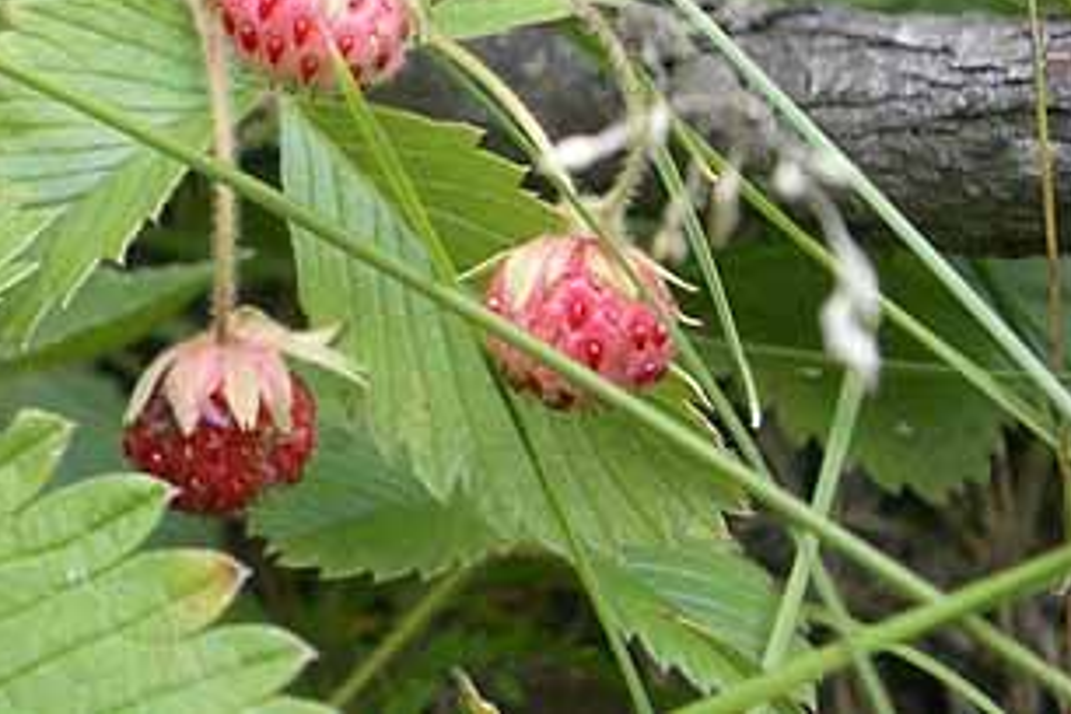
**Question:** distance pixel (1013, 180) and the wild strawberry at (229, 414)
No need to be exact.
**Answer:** About 5 centimeters

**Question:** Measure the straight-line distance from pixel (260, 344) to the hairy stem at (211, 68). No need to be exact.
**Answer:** About 2 centimeters

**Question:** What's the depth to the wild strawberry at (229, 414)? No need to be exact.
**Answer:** About 23 centimeters

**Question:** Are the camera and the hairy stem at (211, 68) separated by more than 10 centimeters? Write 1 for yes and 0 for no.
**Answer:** 1

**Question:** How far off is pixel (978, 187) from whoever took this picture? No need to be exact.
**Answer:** About 25 centimeters

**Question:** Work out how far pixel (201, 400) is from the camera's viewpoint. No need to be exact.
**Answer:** About 23 centimeters

